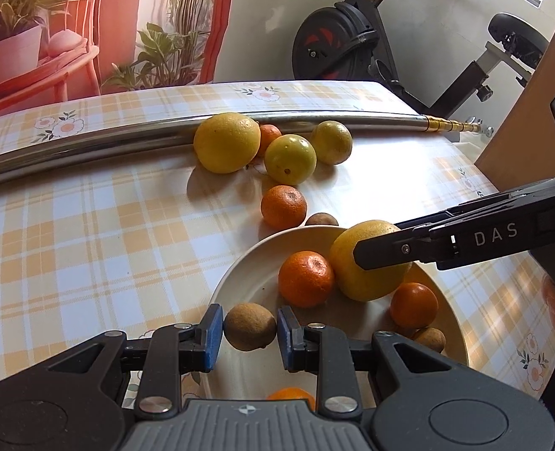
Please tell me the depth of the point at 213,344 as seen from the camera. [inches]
4.3 inches.
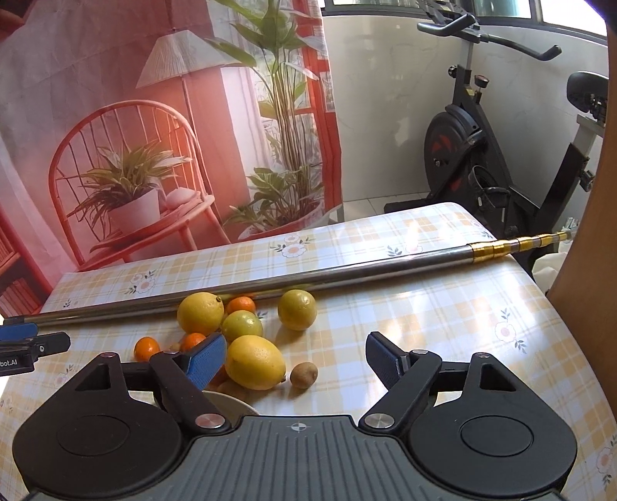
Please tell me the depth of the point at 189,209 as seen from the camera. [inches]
29.1 inches.
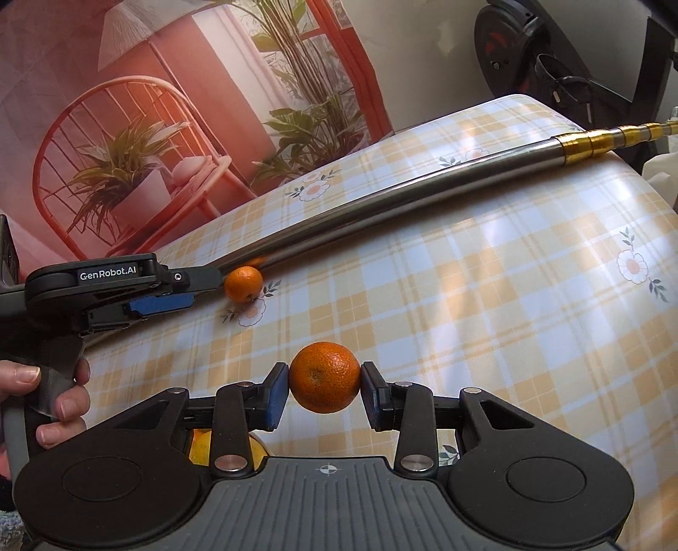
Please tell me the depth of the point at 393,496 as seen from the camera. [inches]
1.9 inches.
